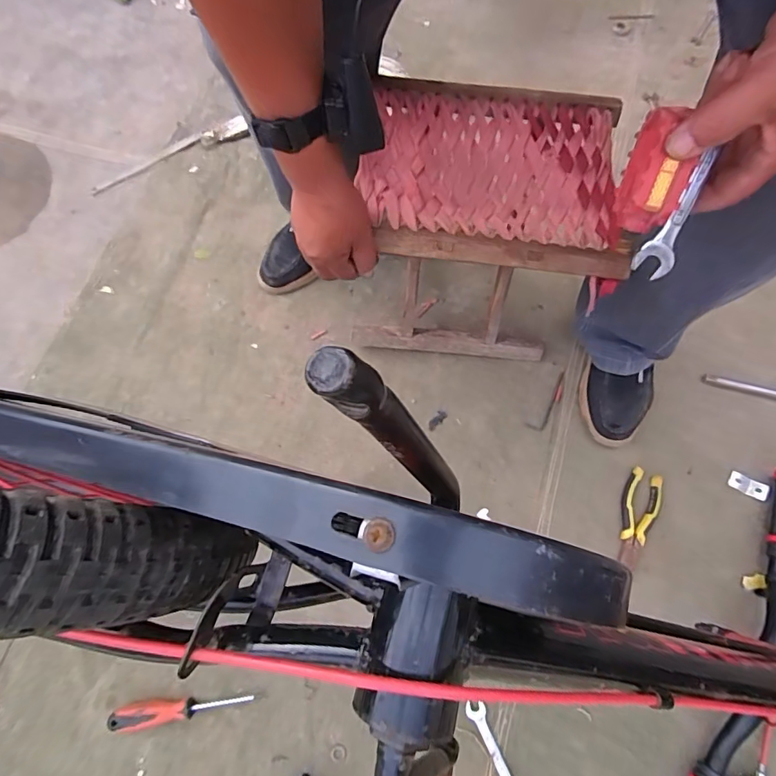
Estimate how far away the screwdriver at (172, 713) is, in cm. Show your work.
Edge pixels: (107, 727), (254, 694)
Real span across the line of sight ≈ 20.5 cm
Span in pixels = sqrt((254 - 107)^2 + (727 - 694)^2) = 151 px
Focal length ≈ 480 px
Depth = focal length * real span / span in pixels = 480 * 20.5 / 151 = 65.2 cm
